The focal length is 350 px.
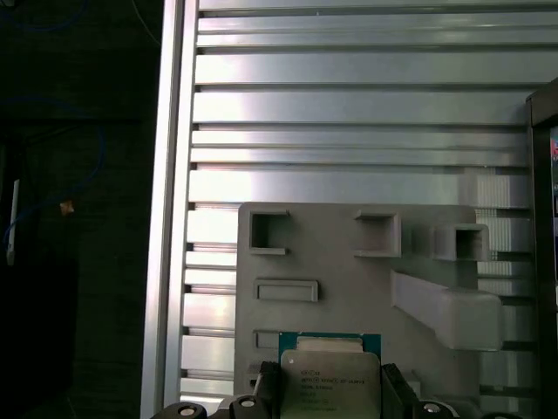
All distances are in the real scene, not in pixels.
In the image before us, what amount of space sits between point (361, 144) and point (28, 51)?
1487 millimetres

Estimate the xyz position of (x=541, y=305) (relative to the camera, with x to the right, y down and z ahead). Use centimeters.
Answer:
(22.2, 7.7, 28.9)

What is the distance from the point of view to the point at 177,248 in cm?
33.2

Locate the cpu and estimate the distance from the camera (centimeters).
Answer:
[330, 378], 13.1 centimeters

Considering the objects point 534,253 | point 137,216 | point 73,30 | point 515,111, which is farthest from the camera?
point 73,30

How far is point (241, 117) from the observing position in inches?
13.29

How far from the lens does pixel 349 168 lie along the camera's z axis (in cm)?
32.6

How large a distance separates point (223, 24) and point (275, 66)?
71mm

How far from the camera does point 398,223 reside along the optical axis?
0.28 metres

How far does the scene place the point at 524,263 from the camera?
0.31 meters

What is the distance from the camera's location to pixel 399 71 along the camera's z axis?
32.8cm

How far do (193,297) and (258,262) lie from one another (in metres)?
0.07

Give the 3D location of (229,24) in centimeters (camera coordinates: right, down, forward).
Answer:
(-5.0, -19.0, 34.5)

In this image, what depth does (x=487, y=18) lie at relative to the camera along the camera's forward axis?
324mm

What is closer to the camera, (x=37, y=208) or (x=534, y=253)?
(x=534, y=253)

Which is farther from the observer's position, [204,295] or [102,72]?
[102,72]

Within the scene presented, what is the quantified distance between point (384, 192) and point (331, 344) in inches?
8.28

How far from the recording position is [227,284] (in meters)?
0.33
